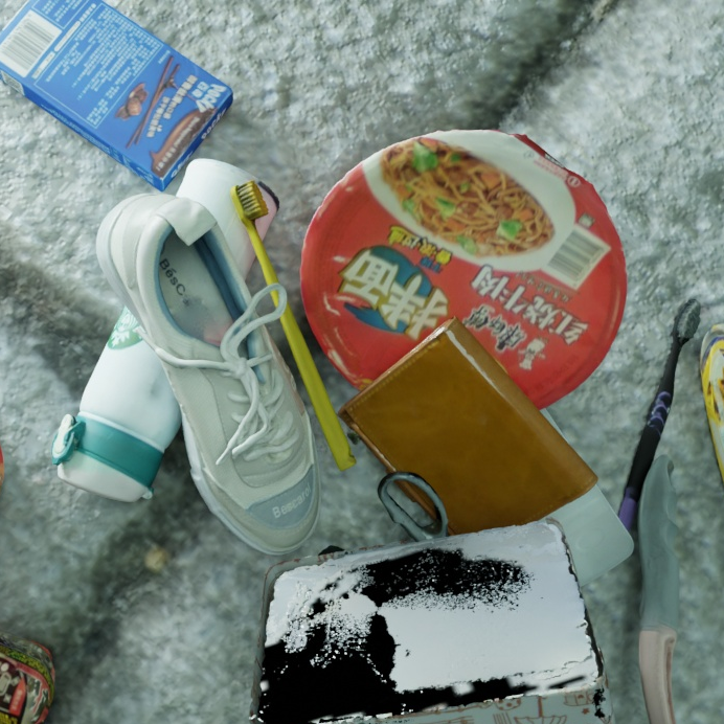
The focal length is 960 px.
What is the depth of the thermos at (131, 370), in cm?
61.9
